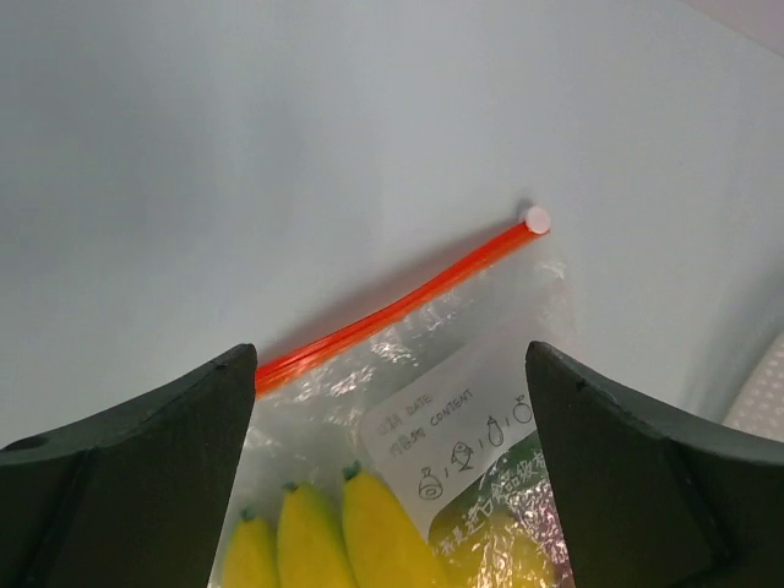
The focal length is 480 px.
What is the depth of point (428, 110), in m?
0.236
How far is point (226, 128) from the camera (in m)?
0.194
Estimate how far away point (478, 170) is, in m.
0.256
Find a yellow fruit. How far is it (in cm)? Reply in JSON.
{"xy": [311, 548], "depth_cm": 20.6}
